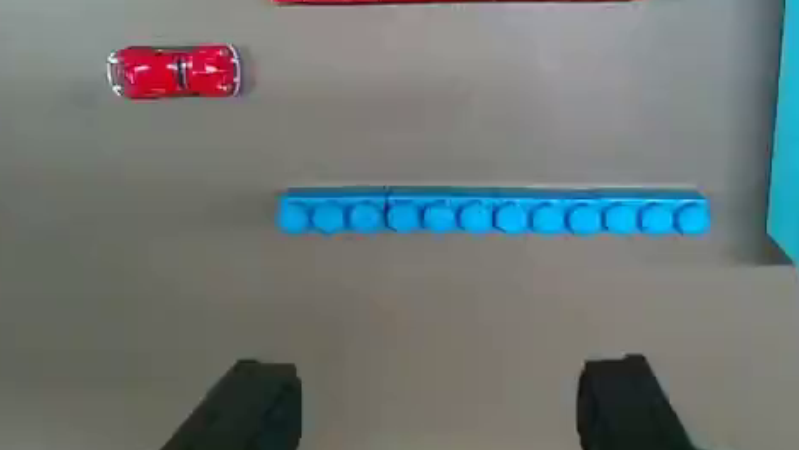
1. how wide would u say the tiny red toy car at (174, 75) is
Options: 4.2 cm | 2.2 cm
4.2 cm
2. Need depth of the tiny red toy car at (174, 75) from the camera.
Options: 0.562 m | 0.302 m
0.562 m
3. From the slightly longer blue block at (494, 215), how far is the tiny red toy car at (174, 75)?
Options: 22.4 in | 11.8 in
11.8 in
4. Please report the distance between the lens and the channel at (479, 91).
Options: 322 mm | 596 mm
596 mm
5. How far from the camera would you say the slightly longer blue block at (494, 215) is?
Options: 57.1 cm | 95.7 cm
57.1 cm
